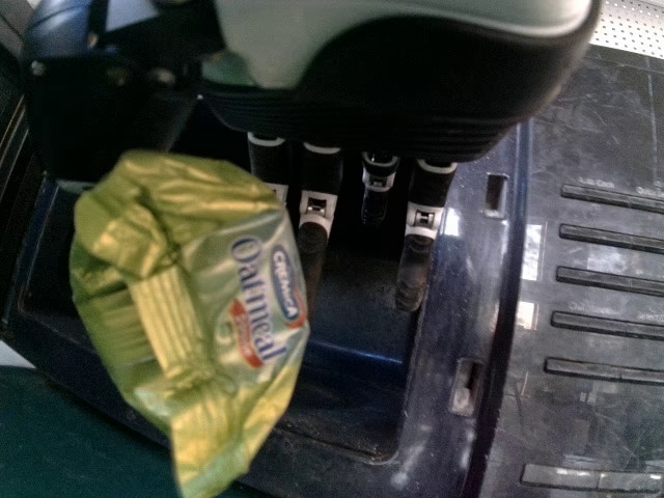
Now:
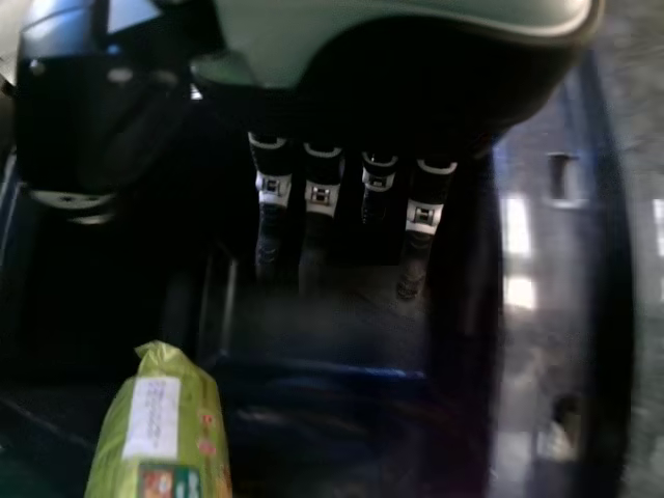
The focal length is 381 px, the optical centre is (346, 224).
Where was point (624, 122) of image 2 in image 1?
[537, 154]
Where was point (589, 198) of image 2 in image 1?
[513, 211]
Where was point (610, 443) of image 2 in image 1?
[494, 402]
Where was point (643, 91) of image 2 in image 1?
[560, 131]
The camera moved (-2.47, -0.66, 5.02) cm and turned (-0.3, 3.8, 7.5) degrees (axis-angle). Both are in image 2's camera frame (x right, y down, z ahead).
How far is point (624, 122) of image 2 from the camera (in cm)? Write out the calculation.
Same point in image 1: (537, 154)
Lens distortion: too large to triangulate
Depth ~ 10.1 cm
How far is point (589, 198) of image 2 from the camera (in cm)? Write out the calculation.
Same point in image 1: (513, 211)
Lens distortion: too large to triangulate
Depth ~ 12.3 cm
